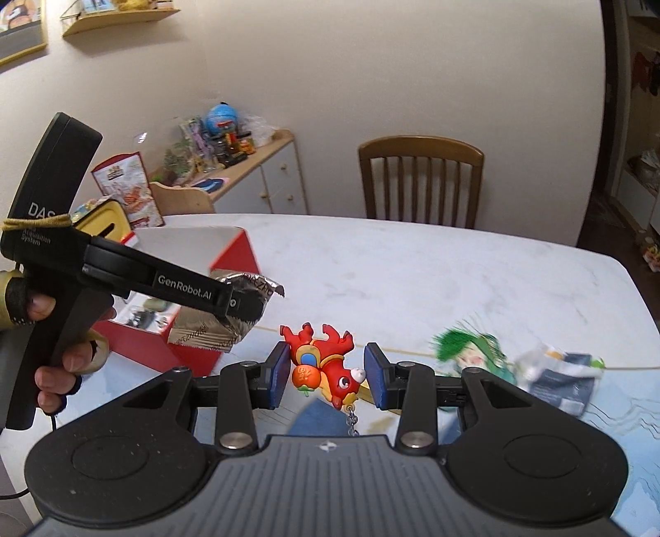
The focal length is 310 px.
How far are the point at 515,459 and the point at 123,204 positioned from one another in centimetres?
87.8

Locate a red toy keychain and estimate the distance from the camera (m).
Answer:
(324, 364), 0.128 m

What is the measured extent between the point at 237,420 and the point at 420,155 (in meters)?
1.101

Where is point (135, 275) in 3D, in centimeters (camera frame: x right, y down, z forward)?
(-8.9, 0.0, 12.5)

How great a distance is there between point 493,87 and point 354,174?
2.224 feet

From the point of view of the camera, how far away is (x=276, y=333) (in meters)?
0.420

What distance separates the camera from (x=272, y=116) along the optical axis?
1.164 meters

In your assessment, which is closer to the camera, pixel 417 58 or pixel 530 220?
pixel 417 58

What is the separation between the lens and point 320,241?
1.901 ft

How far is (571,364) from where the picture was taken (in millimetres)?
239

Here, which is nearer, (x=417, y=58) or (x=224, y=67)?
(x=417, y=58)

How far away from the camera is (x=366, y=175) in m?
1.086

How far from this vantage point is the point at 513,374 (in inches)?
10.95

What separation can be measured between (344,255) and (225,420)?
0.482 m

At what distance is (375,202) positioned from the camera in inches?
45.74

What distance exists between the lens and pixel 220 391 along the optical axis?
7.7 centimetres

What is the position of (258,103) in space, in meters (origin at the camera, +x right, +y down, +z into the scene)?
(-0.287, -0.725, 1.137)

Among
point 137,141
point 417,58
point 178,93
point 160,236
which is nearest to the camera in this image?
point 160,236
